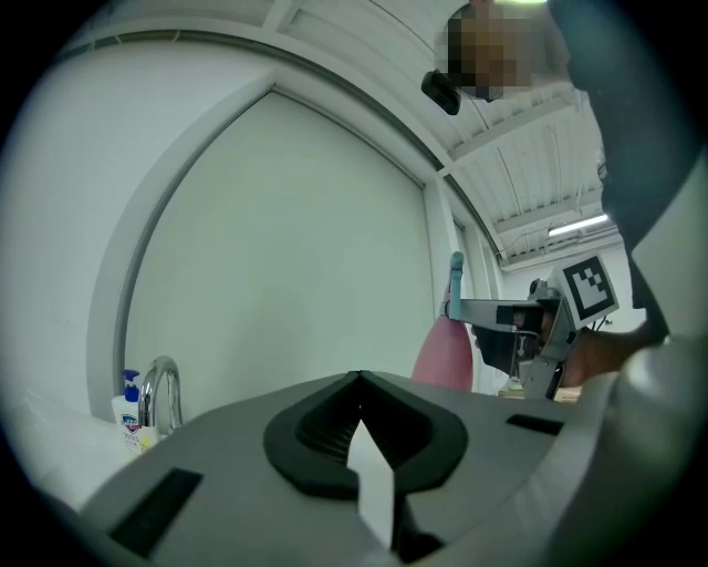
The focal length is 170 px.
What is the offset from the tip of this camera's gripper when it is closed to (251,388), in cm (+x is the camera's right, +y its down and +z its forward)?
(-32.3, 25.5, 29.7)

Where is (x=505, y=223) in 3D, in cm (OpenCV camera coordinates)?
(239.8, -101.1, 208.8)

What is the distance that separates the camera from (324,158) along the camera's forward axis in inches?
30.78

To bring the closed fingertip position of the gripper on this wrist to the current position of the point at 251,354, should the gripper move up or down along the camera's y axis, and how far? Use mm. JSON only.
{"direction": "down", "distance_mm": 155}

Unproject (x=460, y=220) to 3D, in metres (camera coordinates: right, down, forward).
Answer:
(1.370, -0.853, 1.919)

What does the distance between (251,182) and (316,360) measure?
0.716 metres

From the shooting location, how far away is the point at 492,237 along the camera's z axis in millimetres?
2284

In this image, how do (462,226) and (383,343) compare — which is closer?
(383,343)

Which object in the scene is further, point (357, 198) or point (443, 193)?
point (443, 193)

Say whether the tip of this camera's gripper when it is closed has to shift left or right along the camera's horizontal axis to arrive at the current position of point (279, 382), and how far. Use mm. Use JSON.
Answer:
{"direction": "left", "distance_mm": 254}

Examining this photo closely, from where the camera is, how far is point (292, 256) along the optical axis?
581 mm

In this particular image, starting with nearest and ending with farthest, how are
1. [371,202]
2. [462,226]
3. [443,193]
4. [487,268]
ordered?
[371,202], [443,193], [462,226], [487,268]

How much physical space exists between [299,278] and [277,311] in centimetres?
14.2

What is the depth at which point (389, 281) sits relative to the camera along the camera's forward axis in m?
0.893

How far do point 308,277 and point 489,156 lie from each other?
220.6 cm

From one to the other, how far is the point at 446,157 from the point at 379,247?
128.5 cm

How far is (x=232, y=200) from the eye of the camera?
1.545 feet

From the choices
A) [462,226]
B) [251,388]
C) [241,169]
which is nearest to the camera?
[251,388]

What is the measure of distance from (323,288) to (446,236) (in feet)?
3.610

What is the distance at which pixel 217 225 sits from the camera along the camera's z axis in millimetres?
431

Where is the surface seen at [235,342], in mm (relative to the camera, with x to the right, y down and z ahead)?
(-355, 168, 412)

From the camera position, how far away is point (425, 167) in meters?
1.298

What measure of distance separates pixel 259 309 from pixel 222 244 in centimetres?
24.0

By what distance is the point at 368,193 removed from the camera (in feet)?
3.107

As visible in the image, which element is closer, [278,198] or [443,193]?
[278,198]

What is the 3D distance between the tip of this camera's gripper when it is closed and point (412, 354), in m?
0.913

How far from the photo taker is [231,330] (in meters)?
0.413
